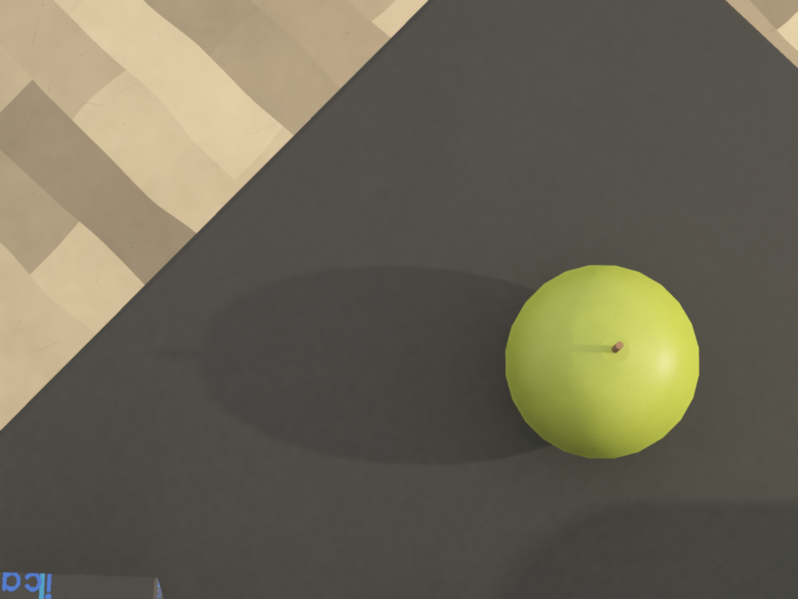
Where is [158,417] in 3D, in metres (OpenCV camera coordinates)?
(-0.084, 0.041, 0.961)

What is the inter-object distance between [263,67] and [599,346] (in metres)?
0.91

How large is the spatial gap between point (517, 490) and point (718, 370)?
0.08m

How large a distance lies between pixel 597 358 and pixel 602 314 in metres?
0.01

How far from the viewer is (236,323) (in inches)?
38.12

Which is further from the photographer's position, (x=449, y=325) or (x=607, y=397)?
(x=449, y=325)

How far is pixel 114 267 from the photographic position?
176.5 centimetres

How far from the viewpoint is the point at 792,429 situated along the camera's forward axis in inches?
38.43

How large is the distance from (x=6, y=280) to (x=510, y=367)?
2.864 feet

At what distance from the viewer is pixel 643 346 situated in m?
0.92

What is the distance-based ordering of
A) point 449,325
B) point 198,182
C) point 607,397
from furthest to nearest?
point 198,182 > point 449,325 > point 607,397

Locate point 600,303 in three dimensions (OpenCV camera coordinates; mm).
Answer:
(67, 1, 919)

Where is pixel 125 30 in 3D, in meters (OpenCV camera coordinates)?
(-0.178, -0.174, 1.789)

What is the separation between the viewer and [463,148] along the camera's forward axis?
98.4 cm

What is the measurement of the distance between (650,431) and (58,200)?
902 millimetres

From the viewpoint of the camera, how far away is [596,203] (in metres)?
0.98

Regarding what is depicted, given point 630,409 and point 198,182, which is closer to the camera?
point 630,409

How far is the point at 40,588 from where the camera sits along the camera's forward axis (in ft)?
2.49

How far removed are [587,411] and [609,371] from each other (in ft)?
0.05

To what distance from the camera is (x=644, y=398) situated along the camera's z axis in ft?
3.01

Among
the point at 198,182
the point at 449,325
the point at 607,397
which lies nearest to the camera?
the point at 607,397

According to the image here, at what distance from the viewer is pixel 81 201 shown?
1.77m
